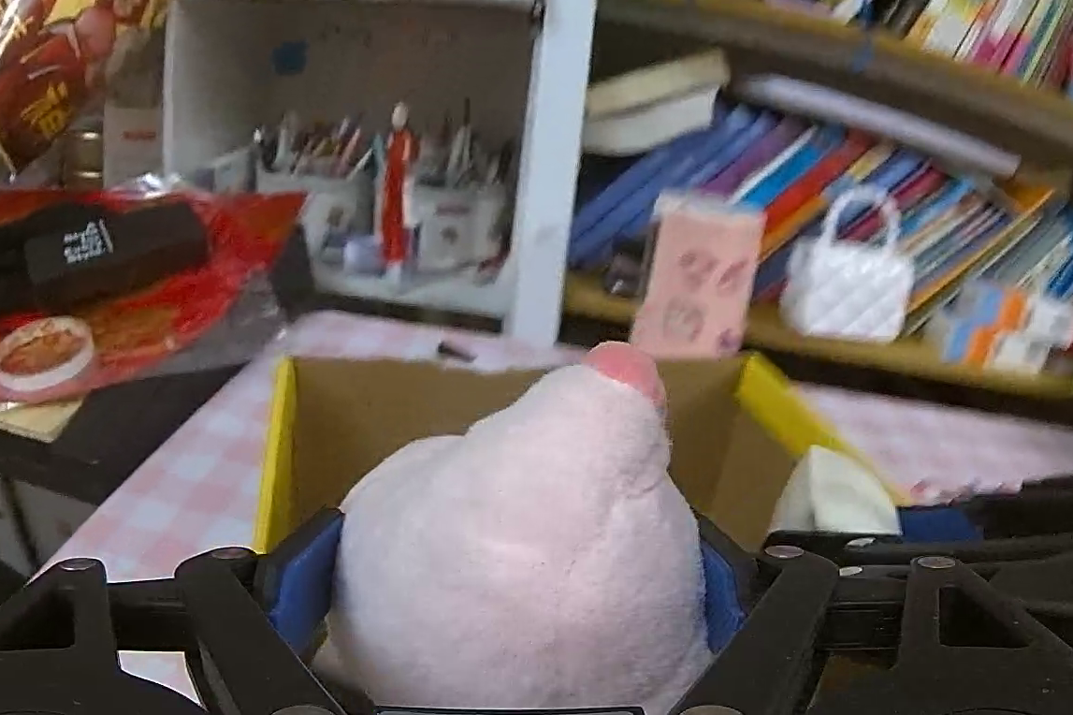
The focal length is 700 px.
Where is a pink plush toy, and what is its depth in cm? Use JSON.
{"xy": [518, 563], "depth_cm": 10.1}
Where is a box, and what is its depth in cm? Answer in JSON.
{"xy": [342, 415], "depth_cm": 30.8}
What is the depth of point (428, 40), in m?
0.800
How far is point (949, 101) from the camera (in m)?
0.594
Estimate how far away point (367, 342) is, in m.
0.582
